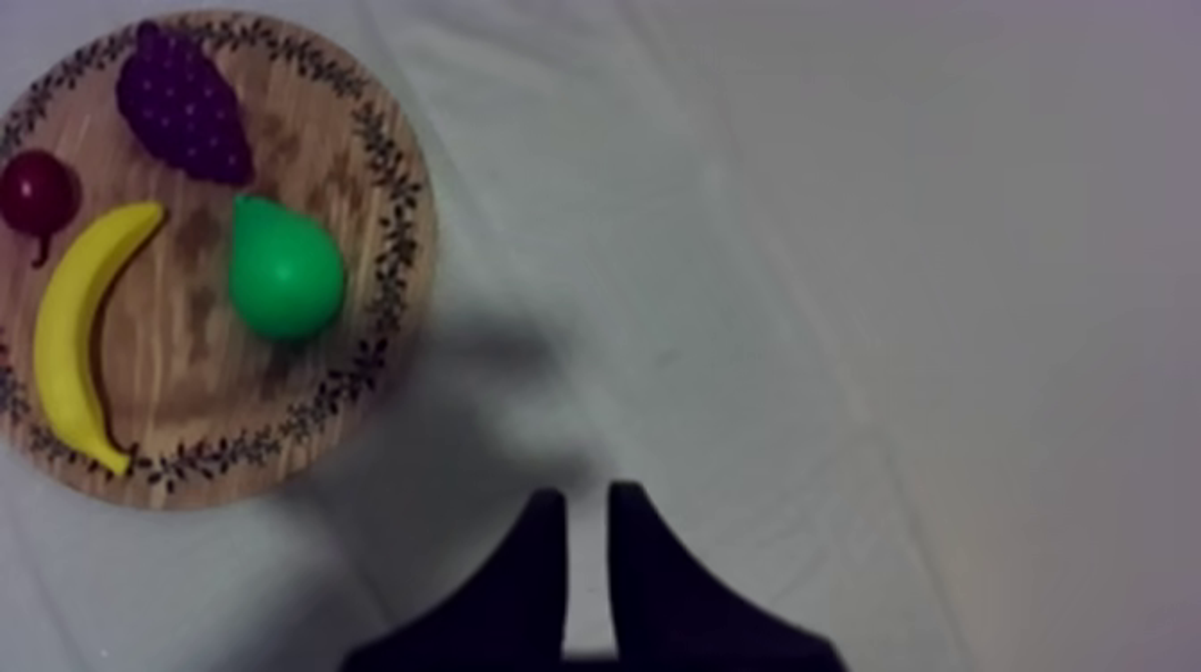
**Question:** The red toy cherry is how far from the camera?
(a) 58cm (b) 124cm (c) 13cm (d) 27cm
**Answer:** (d) 27cm

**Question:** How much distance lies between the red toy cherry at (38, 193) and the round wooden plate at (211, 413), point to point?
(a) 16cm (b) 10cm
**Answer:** (a) 16cm

